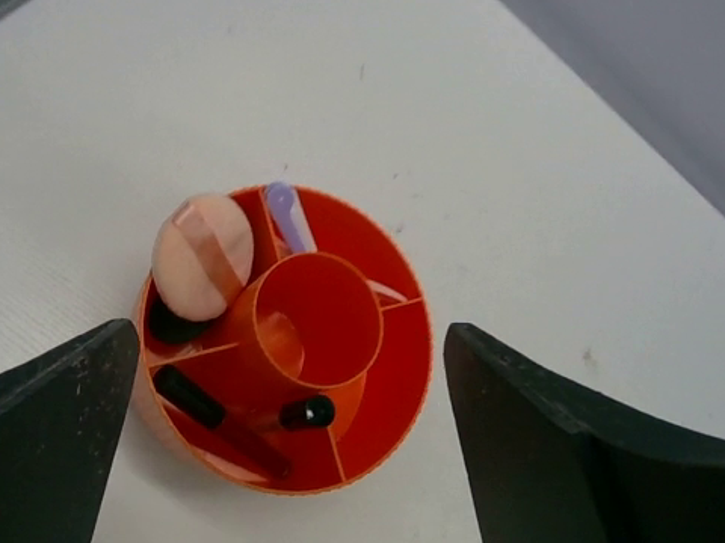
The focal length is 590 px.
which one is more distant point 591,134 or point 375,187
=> point 591,134
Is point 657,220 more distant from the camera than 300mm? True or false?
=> true
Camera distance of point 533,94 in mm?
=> 557mm
